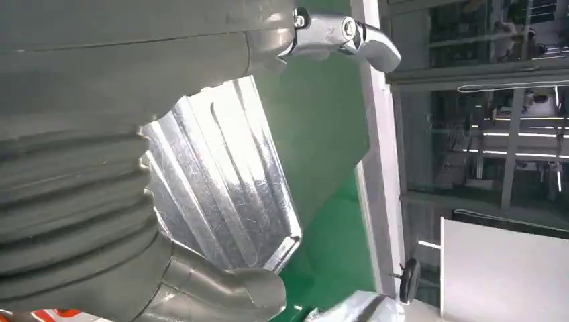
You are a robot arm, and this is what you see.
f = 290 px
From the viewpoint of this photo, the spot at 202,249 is 11 inches away.
